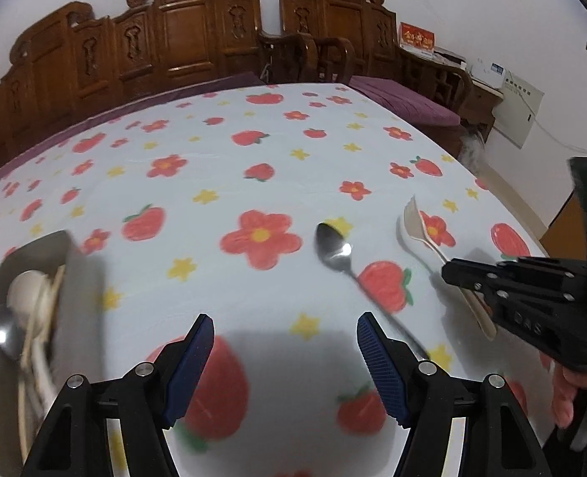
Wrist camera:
point <392, 299> distance from viewpoint	0.195 meters
closest between point <230, 443> and point <505, 217>	Point <230, 443>
point <305, 411> z-depth	0.136 meters
farther from camera (point <345, 217> vs point <390, 124>)	Point <390, 124>
point <437, 244> camera depth	0.238 meters
